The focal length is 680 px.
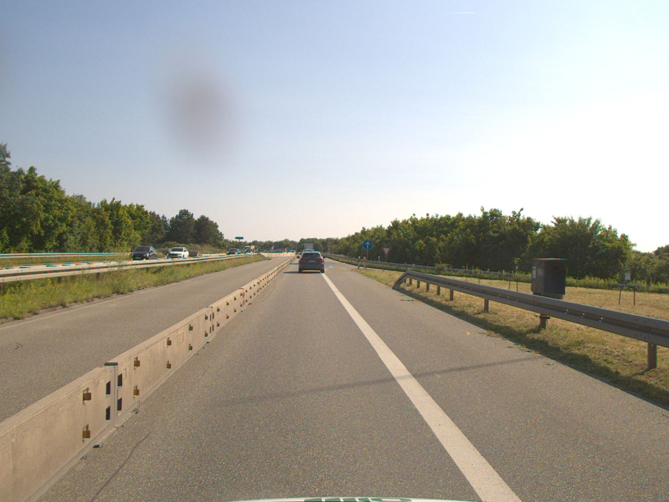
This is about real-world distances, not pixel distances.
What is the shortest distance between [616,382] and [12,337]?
31.5 ft

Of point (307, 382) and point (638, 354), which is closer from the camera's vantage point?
point (307, 382)

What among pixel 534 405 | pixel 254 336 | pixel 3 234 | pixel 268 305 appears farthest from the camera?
pixel 3 234

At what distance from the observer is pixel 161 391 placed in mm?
7173

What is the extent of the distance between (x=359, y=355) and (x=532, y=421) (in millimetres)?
4133

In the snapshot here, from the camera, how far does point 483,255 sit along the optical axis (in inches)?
2731

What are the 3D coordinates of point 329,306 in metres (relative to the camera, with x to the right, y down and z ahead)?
(-0.13, 1.45, 18.63)

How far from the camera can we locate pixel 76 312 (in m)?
16.3

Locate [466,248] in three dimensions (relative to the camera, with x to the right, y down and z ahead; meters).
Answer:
(12.96, -0.23, 66.71)

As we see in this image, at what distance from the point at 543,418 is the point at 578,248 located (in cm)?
5088

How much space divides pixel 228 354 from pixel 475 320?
7335 millimetres

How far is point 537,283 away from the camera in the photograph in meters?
24.1

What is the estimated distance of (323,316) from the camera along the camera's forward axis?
15660mm

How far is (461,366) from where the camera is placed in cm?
910

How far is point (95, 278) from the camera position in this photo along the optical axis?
26.0 meters

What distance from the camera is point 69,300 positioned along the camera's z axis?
17.7m

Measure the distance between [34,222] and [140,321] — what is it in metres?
51.1

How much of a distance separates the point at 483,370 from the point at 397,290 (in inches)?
686

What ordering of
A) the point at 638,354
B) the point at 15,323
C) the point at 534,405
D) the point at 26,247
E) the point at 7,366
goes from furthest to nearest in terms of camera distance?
the point at 26,247 → the point at 15,323 → the point at 638,354 → the point at 7,366 → the point at 534,405

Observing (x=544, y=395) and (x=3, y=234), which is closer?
(x=544, y=395)

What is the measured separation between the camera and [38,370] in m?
8.42

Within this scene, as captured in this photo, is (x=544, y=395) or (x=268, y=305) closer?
(x=544, y=395)

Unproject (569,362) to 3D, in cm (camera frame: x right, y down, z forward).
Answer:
(331, 151, 960)
